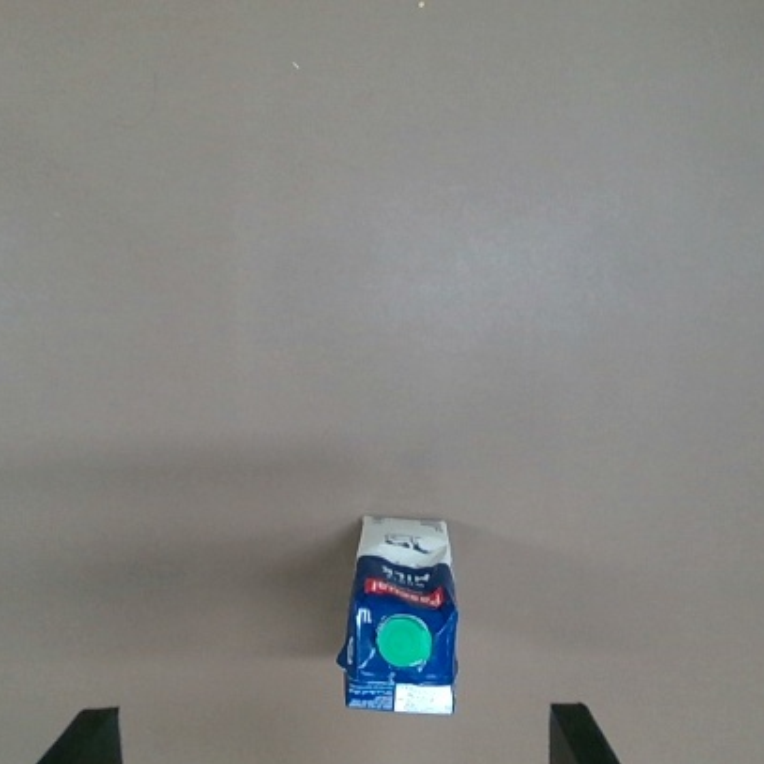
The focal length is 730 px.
| left or right from the gripper to the milk | right |
| the milk depth along approach from the fingertips | 28.3 centimeters |
